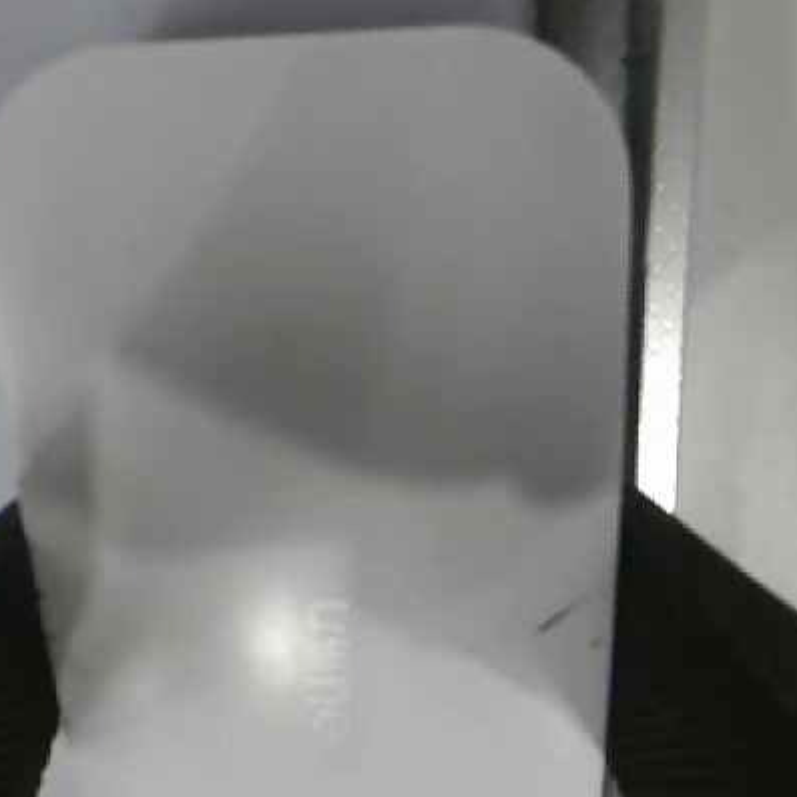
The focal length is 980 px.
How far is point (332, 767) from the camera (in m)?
0.11
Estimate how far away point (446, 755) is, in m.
0.11
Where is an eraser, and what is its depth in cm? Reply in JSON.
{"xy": [312, 420], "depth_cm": 9.4}
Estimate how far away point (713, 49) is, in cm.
12.0
